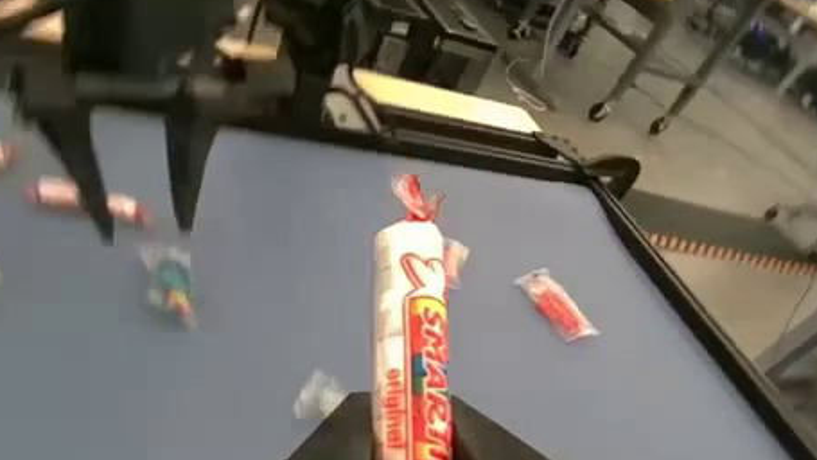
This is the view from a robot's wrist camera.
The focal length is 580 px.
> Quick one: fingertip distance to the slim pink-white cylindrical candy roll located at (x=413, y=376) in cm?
2.3
